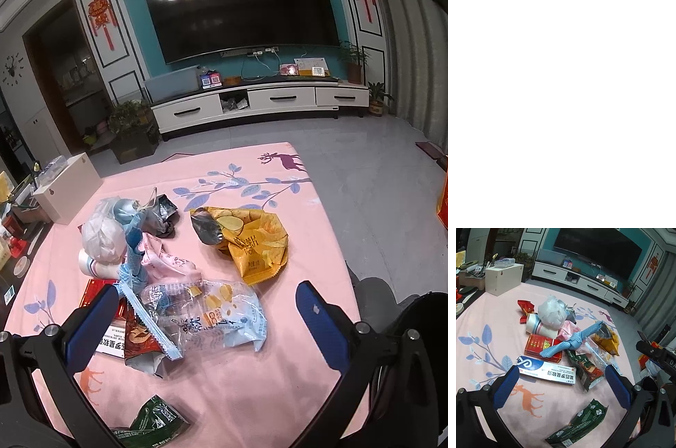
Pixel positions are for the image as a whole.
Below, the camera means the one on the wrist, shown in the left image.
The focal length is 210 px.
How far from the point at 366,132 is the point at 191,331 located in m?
1.929

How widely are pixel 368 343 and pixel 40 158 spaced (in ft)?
11.681

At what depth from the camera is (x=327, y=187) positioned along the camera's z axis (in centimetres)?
99.6

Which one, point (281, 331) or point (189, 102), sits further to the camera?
point (189, 102)

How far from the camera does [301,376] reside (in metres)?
0.174

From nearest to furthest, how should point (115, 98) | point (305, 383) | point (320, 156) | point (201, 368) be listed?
point (305, 383)
point (201, 368)
point (320, 156)
point (115, 98)

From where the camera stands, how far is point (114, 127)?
175.6 cm

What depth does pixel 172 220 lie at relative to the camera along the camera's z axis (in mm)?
388

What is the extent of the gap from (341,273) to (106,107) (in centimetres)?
388.2

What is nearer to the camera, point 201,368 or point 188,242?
point 201,368

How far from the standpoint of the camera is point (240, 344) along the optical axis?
21.4 cm

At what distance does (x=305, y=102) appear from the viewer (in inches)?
61.06

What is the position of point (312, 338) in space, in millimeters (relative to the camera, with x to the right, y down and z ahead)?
(102, 130, 202)

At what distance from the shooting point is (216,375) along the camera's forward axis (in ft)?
0.631

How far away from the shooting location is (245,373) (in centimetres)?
19.0

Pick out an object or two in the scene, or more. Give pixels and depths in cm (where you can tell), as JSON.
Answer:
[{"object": "yellow chip bag", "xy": [253, 245], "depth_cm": 24.6}, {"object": "TV cabinet", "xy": [260, 100], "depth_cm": 157.7}, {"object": "clear bread wrapper", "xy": [212, 314]}, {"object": "black bin", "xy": [432, 358]}]

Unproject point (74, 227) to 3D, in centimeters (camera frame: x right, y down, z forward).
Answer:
(-38.1, 0.8, 44.8)

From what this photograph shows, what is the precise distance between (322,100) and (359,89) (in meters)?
0.440
